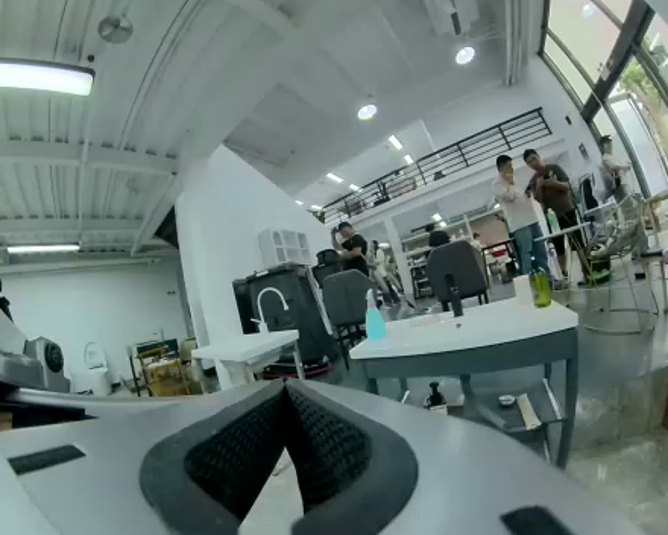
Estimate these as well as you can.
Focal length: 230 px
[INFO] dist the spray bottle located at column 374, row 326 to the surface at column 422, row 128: 720 cm
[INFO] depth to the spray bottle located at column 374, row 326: 92 cm
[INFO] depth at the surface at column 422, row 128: 614 cm
